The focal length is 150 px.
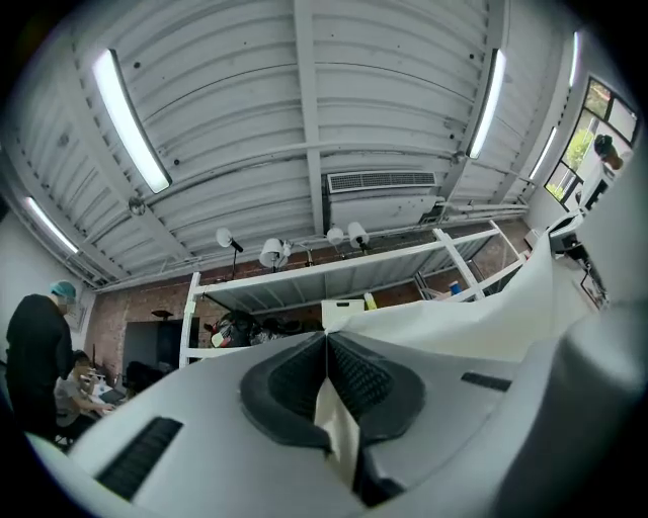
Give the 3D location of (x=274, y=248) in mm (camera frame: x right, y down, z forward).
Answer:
(-356, -75, 1069)

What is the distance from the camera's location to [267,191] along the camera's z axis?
4.832 ft

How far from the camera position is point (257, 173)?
4.236ft

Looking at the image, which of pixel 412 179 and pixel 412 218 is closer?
pixel 412 179

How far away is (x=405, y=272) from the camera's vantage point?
135.9 centimetres

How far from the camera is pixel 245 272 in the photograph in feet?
5.546

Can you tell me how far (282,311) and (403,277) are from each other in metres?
1.246

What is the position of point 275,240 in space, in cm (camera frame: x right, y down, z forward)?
(-37.5, -14.4, 115.1)

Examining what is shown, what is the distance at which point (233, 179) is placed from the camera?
4.156 feet

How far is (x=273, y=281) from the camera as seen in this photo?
35.55 inches

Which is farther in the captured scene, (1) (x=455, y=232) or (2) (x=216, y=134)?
(1) (x=455, y=232)

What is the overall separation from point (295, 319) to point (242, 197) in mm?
1355

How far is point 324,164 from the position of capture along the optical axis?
1365 millimetres

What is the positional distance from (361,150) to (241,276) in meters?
1.888

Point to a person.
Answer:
[42,354]

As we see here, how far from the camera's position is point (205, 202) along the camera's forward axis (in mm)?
1356

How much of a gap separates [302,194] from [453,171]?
1.999m

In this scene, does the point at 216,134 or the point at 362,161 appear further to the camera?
the point at 362,161
